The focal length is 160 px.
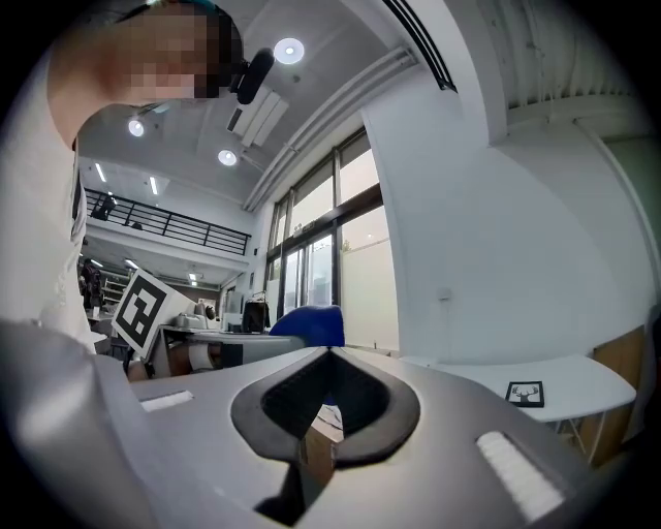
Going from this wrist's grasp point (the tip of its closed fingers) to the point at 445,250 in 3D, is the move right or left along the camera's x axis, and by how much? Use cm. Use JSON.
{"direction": "right", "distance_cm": 86.8}

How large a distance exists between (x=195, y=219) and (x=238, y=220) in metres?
1.353

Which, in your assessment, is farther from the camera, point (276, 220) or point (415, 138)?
point (276, 220)

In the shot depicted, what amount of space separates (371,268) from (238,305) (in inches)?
153.65

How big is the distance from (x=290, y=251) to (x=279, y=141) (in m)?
3.020

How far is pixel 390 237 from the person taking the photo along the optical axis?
1.358 m

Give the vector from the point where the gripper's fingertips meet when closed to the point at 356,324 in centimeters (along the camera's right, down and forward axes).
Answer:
(32.2, 66.4, 171.6)

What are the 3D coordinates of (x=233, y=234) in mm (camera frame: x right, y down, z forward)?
(-3148, -1047, 4539)

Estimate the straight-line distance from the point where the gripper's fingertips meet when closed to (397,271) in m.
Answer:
1.277

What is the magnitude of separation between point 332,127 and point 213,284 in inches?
271.23

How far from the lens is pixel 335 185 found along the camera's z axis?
2588mm

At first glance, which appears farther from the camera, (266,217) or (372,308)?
(266,217)

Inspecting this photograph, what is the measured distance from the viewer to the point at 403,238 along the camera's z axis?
1287 millimetres

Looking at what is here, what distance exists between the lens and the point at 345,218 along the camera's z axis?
7.588 ft

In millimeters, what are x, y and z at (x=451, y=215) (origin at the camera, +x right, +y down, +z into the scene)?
(946, -398, 1012)

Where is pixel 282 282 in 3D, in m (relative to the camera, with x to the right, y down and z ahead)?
(-1.020, 0.344, 3.187)

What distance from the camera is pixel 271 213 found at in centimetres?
452.4

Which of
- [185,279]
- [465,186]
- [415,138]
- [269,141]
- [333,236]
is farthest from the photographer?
[185,279]

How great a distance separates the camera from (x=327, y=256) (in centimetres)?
241.8

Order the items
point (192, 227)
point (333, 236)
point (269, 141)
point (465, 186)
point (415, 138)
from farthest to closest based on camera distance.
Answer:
point (192, 227)
point (269, 141)
point (333, 236)
point (415, 138)
point (465, 186)

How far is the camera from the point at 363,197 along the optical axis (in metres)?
2.017

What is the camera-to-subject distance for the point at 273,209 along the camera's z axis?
4605 mm

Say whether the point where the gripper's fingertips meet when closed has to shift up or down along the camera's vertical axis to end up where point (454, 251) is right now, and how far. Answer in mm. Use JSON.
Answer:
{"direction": "up", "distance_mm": 161}

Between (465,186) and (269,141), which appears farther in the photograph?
(269,141)

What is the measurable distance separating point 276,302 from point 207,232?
318.0 centimetres

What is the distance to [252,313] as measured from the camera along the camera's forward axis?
2.999m

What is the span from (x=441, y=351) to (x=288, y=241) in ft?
10.285
